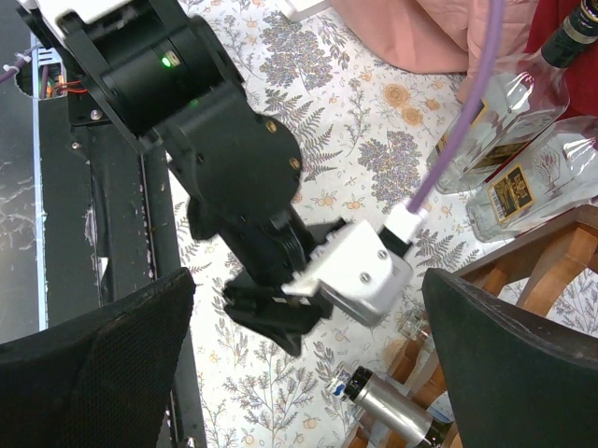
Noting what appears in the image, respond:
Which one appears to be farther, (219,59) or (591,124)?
(591,124)

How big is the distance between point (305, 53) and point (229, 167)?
1.545ft

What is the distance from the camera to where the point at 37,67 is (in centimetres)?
57.6

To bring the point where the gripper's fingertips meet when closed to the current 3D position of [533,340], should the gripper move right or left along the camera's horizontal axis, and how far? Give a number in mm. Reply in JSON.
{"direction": "right", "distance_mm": 43}

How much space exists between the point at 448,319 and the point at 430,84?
1.822 feet

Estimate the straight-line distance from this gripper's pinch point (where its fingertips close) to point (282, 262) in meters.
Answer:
0.125

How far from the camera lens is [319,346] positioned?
1.544ft

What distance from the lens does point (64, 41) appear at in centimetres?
21.4

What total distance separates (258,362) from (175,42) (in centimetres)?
34.9

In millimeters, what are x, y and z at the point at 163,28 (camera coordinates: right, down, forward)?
(-76, -111, 230)

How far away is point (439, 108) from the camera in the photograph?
0.587m

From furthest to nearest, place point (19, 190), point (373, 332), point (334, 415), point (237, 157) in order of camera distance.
1. point (19, 190)
2. point (373, 332)
3. point (334, 415)
4. point (237, 157)

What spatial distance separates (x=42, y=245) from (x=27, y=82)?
0.799 ft

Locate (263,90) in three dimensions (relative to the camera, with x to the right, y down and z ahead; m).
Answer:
(-0.051, -0.192, 0.583)

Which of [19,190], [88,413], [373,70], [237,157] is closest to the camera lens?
[88,413]

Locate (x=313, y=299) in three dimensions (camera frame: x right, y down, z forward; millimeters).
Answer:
(10, 50, 268)

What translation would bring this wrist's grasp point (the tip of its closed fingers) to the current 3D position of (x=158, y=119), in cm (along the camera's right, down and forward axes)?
(-8.9, -8.4, 9.9)

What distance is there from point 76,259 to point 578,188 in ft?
1.785

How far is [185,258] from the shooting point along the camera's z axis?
19.60 inches

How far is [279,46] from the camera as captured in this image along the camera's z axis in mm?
610

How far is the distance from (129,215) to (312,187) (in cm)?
23.5

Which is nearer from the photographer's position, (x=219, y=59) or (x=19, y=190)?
(x=219, y=59)

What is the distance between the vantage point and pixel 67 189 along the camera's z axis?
516mm

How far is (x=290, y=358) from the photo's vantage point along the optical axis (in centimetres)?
46.3

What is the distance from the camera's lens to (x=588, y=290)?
1.666 feet

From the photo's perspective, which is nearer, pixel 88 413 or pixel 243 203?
pixel 88 413

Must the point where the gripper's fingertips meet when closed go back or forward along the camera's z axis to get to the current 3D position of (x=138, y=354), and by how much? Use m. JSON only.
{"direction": "back", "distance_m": 0.045}
